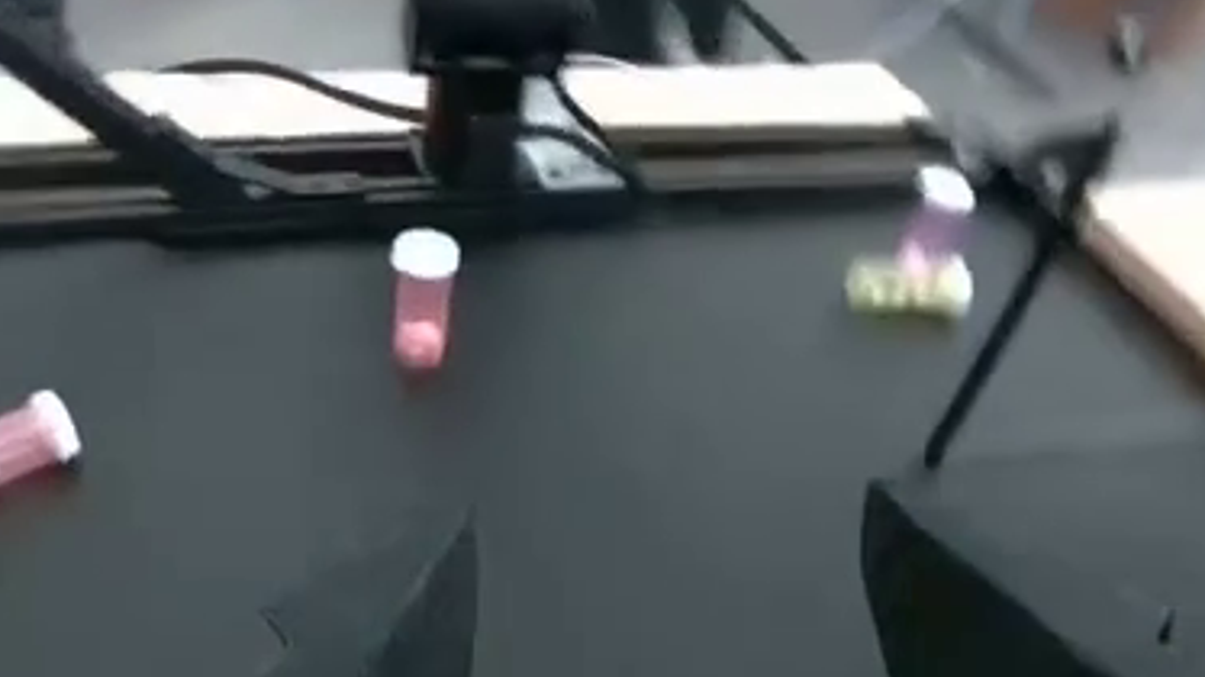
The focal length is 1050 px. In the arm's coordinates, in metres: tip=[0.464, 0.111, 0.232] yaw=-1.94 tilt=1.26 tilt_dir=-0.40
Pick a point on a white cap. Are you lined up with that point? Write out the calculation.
White cap: pixel (423, 249)
Going straight down, the gripper lands: below the picture
Gap right in the picture ~ -0.056 m
Gap up in the picture ~ 0.305 m
Picture right, in the arm's axes = (cos(yaw), sin(yaw)) = (cos(-1.94), sin(-1.94)) = (-0.361, -0.933)
Picture up, in the arm's axes = (-sin(yaw), cos(yaw)) = (0.933, -0.361)
Move = gap right * picture right + gap up * picture up = -0.056 * (-0.361, -0.933) + 0.305 * (0.933, -0.361) = (0.305, -0.058) m
New position = tip + move = (0.464, 0.111) + (0.305, -0.058) = (0.769, 0.053) m
Distance to move = sqrt(0.305**2 + (-0.058)**2) = 0.310 m
Lined up (within 0.02 m)? 0.310 >= 0.02, so no
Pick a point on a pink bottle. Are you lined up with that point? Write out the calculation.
Pink bottle: pixel (24, 443)
Going straight down, the gripper lands: below the picture
Gap right in the picture ~ -0.199 m
Gap up in the picture ~ 0.216 m
Picture right, in the arm's axes = (cos(yaw), sin(yaw)) = (cos(-1.94), sin(-1.94)) = (-0.361, -0.933)
Picture up, in the arm's axes = (-sin(yaw), cos(yaw)) = (0.933, -0.361)
Move = gap right * picture right + gap up * picture up = -0.199 * (-0.361, -0.933) + 0.216 * (0.933, -0.361) = (0.273, 0.108) m
New position = tip + move = (0.464, 0.111) + (0.273, 0.108) = (0.737, 0.219) m
Distance to move = sqrt(0.273**2 + 0.108**2) = 0.294 m
Lined up (within 0.02 m)? 0.294 >= 0.02, so no
